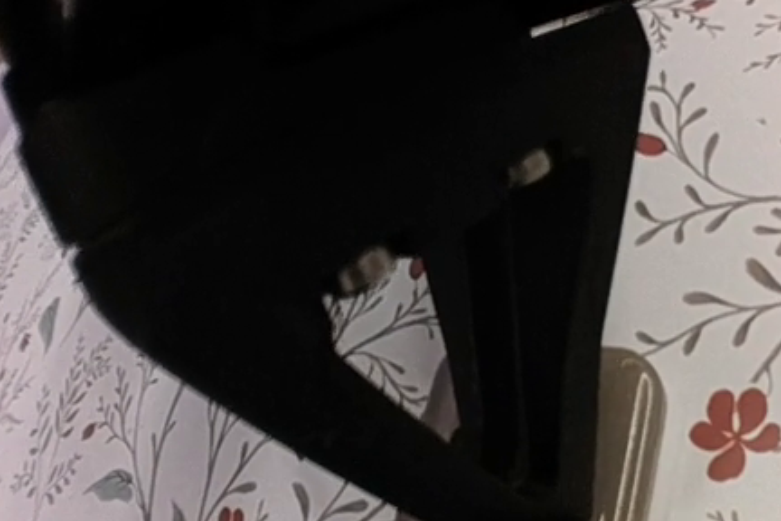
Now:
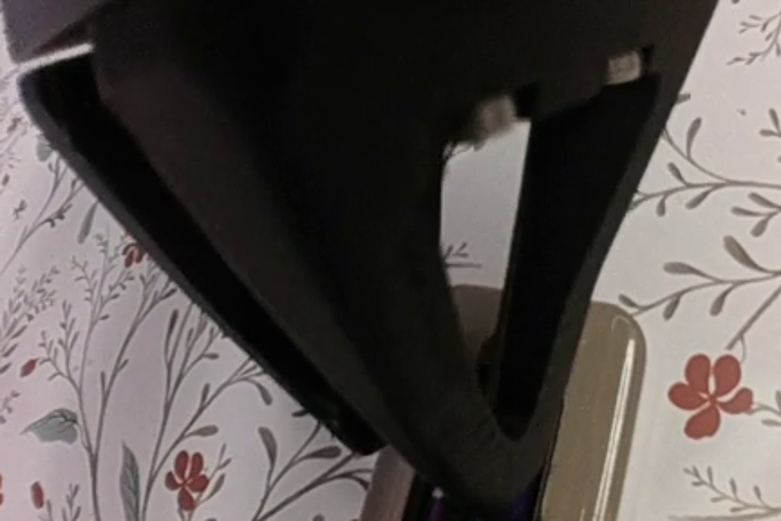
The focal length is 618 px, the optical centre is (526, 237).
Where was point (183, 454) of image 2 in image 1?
[225, 511]
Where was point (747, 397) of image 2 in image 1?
[774, 432]
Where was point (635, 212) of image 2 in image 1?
[650, 243]
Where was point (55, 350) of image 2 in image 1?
[111, 414]
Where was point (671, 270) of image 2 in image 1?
[691, 301]
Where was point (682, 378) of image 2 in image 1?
[704, 417]
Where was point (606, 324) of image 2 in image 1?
[617, 370]
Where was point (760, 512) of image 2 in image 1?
out of view
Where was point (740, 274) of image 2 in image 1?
[764, 298]
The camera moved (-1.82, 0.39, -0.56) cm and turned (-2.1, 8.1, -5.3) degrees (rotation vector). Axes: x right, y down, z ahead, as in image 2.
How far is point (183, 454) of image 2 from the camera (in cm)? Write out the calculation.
In image 1: (225, 511)
Lens distortion: too large to triangulate
Depth by eye ≈ 14.0 cm
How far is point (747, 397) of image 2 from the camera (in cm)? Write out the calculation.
In image 1: (774, 432)
Lens distortion: too large to triangulate
Depth by eye ≈ 12.4 cm
